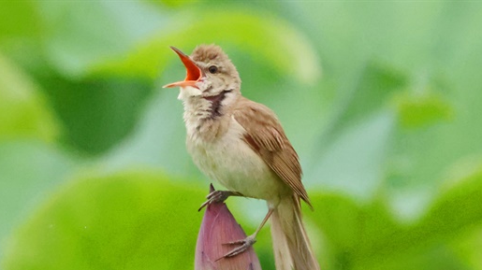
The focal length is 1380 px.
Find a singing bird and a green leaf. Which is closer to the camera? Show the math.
Singing bird: pixel (246, 157), depth ≈ 83.7 cm
Green leaf: pixel (227, 37), depth ≈ 141.7 cm
Compare the depths: 83.7 < 141.7
Answer: singing bird
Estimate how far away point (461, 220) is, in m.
1.130
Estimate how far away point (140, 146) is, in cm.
130.4
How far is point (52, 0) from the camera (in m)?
1.601
